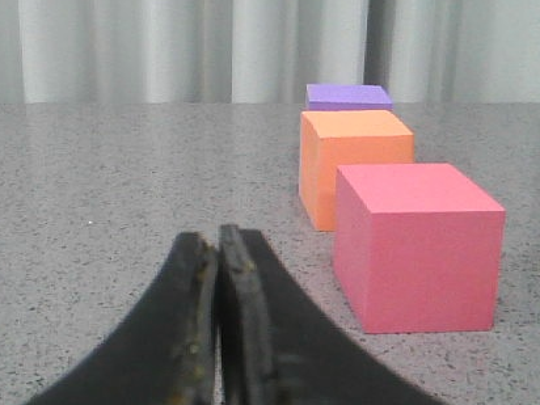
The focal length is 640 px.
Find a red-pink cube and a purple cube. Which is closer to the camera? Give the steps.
Red-pink cube: at (420, 231), depth ≈ 28.3 cm
Purple cube: at (321, 96), depth ≈ 48.9 cm
Comparison: 28.3 < 48.9
Closer to the camera: red-pink cube
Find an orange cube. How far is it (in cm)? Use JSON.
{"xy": [347, 136], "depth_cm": 38.5}
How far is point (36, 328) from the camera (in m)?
0.30
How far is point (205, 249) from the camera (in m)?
0.11
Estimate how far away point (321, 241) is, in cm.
38.6
